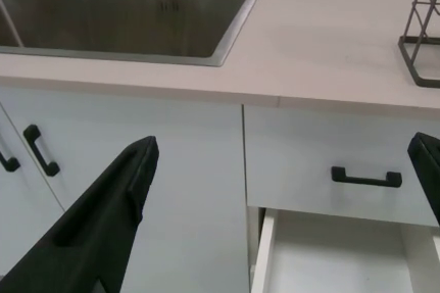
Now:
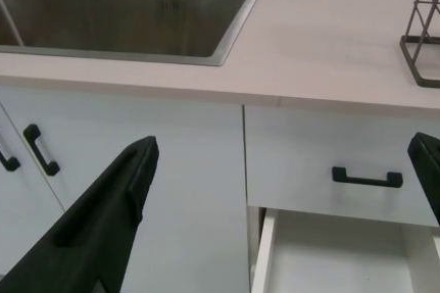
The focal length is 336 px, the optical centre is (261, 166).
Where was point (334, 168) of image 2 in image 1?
[333, 168]
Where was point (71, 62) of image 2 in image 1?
[71, 63]
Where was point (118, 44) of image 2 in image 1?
[118, 45]
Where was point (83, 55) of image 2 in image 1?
[83, 56]
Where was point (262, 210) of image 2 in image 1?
[262, 211]
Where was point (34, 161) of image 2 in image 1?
[34, 162]
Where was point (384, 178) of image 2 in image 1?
[383, 177]
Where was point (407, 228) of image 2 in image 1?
[407, 228]
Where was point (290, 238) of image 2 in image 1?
[290, 238]
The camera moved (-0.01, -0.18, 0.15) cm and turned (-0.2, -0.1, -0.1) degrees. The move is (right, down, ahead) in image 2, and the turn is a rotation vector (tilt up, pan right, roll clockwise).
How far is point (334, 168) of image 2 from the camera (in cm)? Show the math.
In image 1: (333, 168)
Lens distortion: small
Corrected for the turn = (333, 168) rotated by (0.2, 0.1, 0.1) degrees = (334, 167)
Disparity in y = 167 - 168 = -1 px, too small to triangulate
Depth ≈ 50.0 cm
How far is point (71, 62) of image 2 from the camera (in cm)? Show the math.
In image 1: (71, 63)
Lens distortion: small
Corrected for the turn = (71, 63) rotated by (0.2, 0.1, 0.1) degrees = (72, 61)
Disparity in x = 72 - 71 = 1 px, too small to triangulate
Depth ≈ 48.5 cm
